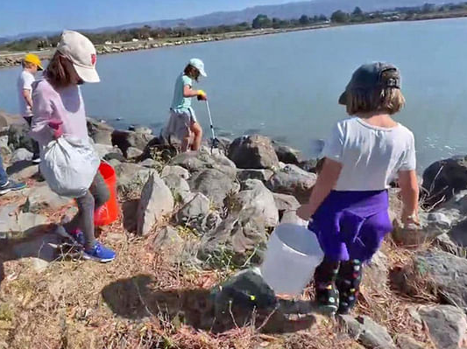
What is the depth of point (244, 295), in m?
2.455
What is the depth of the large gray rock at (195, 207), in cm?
337.9
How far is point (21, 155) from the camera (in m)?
5.770
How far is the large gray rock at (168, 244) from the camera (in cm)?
310.2
